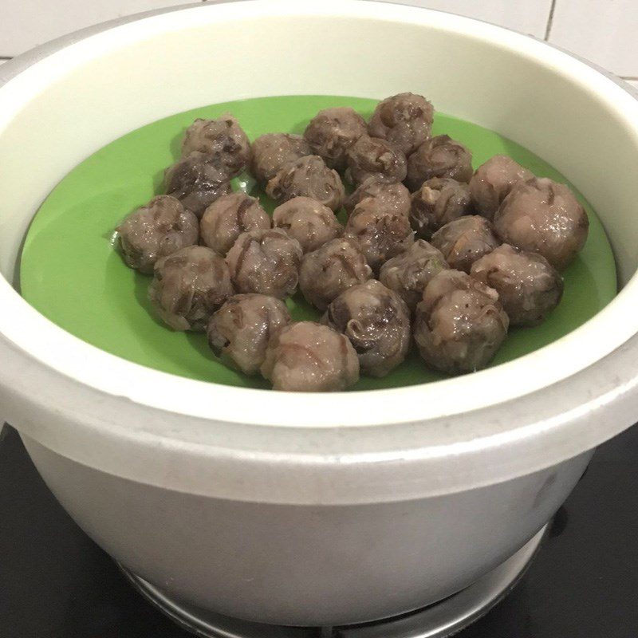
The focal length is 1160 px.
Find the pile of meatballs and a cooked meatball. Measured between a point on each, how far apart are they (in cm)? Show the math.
Pile of meatballs: pixel (360, 269), depth ≈ 46.2 cm
Cooked meatball: pixel (458, 323), depth ≈ 42.6 cm
Gap across the image ≈ 4.1 cm
Depth gap = 46.2 - 42.6 = 3.6 cm
Total distance = sqrt(gap across the image^2 + depth gap^2) = sqrt(4.1^2 + 3.6^2) = 5.5 cm
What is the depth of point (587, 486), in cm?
49.6
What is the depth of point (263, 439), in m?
0.35
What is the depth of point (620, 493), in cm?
49.3
